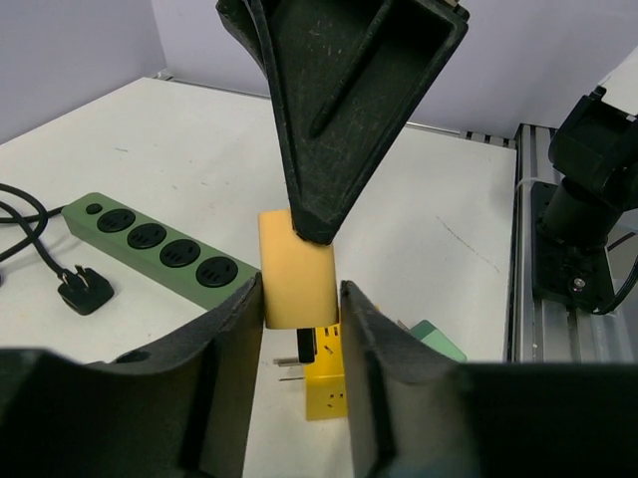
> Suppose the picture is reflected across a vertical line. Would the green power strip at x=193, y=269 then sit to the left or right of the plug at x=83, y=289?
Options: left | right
left
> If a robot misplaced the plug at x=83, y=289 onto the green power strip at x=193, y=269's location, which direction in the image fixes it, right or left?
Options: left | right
left
